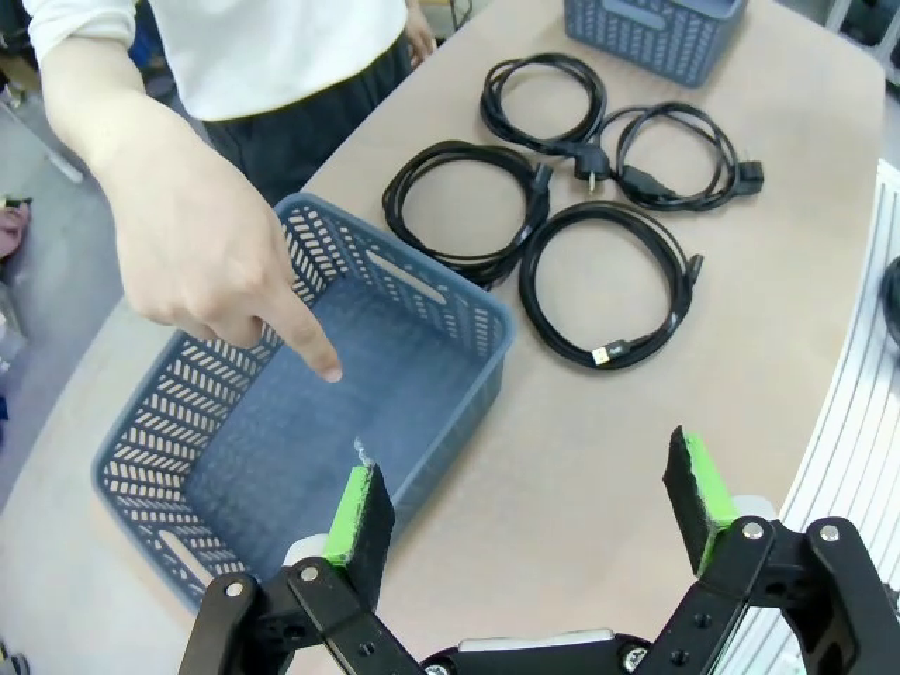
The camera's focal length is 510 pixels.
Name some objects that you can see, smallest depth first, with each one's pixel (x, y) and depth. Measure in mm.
coiled black cable: [682, 273], 448 mm
blue plastic basket: [224, 457], 455 mm
coiled black cable: [733, 177], 468 mm
coiled black cable: [487, 272], 479 mm
blue plastic basket: [681, 41], 482 mm
coiled black cable: [491, 111], 522 mm

